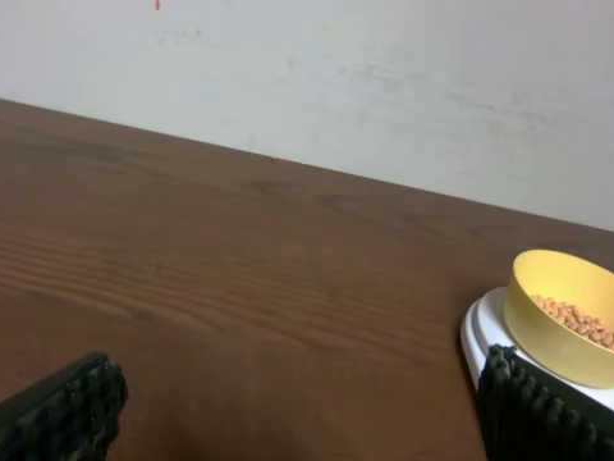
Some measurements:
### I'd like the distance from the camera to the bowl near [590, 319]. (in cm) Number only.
34.3

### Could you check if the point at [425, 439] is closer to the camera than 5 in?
no

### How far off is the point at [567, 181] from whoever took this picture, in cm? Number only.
62.0

